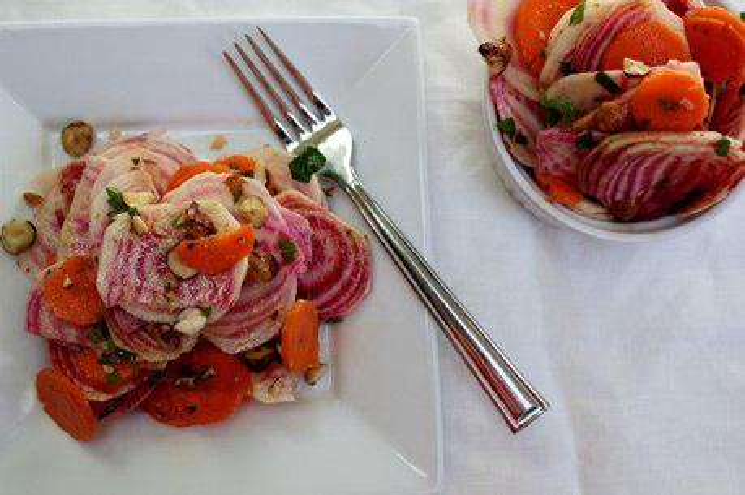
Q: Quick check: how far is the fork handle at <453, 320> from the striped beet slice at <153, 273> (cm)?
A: 11.6 centimetres
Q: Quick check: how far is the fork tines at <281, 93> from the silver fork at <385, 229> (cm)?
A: 7.4 centimetres
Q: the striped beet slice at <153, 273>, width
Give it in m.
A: 0.052 metres
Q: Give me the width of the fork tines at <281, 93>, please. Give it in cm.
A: 2.3 centimetres
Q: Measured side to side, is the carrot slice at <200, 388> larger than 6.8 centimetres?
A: nope
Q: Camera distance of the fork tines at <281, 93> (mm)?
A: 476 millimetres
